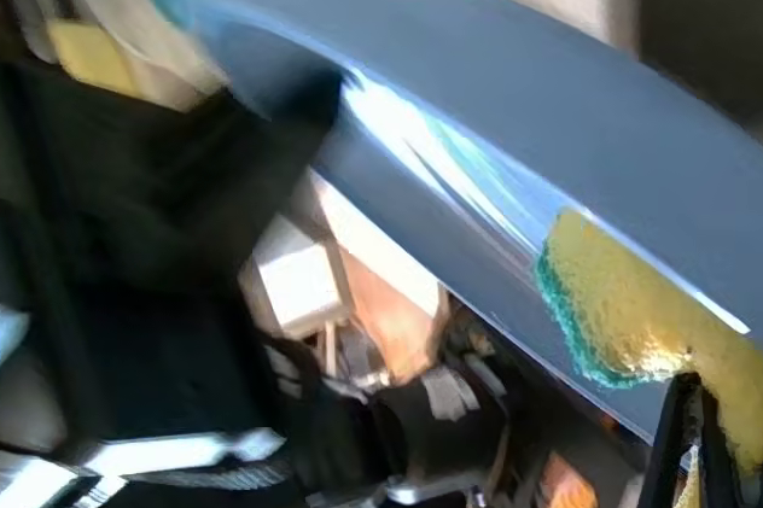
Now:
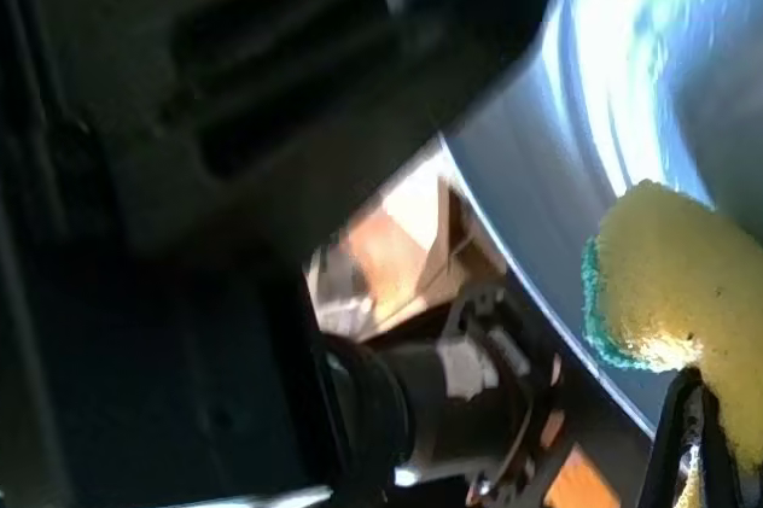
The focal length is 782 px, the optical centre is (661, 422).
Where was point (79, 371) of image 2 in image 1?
[117, 356]
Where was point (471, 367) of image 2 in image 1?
[452, 392]
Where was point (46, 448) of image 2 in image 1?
[101, 405]
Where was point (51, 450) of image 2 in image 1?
[104, 406]
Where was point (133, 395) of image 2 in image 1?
[153, 370]
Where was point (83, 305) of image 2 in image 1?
[115, 315]
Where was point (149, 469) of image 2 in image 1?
[167, 415]
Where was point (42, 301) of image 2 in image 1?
[90, 313]
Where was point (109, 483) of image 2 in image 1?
[142, 424]
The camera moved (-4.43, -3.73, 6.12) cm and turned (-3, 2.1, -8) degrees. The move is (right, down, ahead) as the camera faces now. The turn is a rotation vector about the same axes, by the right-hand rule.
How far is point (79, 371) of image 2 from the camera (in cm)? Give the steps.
Same point in image 1: (117, 356)
Lens distortion: small
Without the rotation = (117, 356) rotated by (3, -2.1, 8) degrees = (87, 232)
Disparity in y = 232 − 371 = -139 px
Pixels from centre = 232 − 422 = -190 px
Depth = (focal length × move down − pixels from centre × move ahead) ÷ disparity = (782 × (-3.73) − (-190) × 6.12) ÷ (-139) = (-2916.86 − (-1162.8)) ÷ (-139) = -1754.06 ÷ (-139) = 12.6 cm
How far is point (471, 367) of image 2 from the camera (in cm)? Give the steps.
Same point in image 1: (452, 392)
Lens distortion: small
Without the rotation = (452, 392) rotated by (3, -2.1, 8) degrees = (429, 319)
Disparity in y = 319 − 367 = -48 px
Pixels from centre = 319 − 422 = -103 px
Depth = (focal length × move down − pixels from centre × move ahead) ÷ disparity = (782 × (-3.73) − (-103) × 6.12) ÷ (-48) = (-2916.86 − (-630.36)) ÷ (-48) = -2286.5 ÷ (-48) = 47.6 cm
